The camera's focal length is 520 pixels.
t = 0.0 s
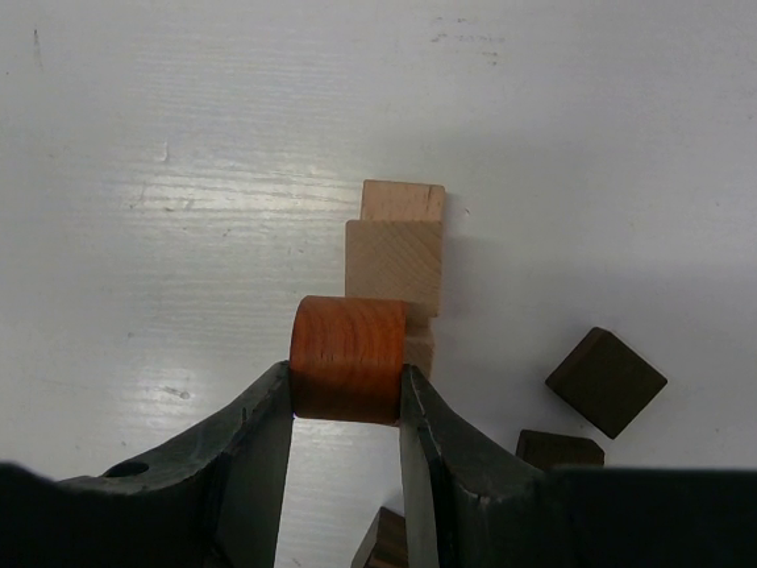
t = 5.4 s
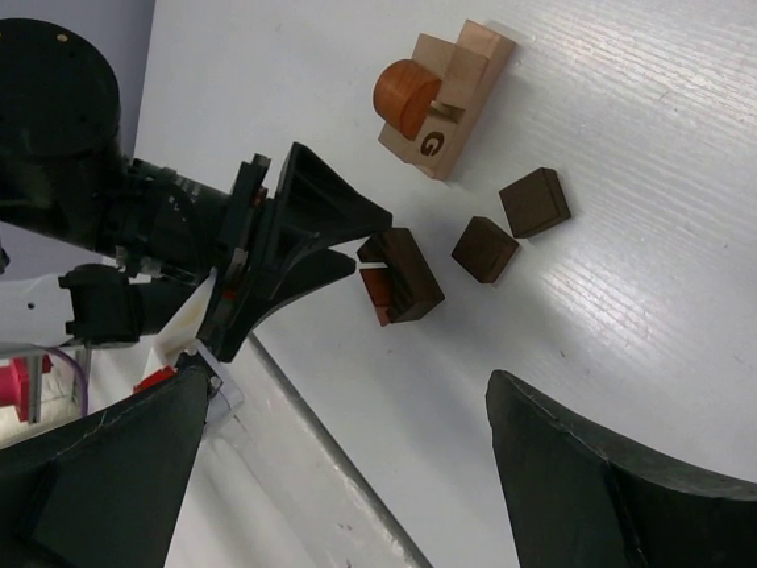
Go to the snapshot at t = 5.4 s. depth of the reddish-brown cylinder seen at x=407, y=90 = 11 inches
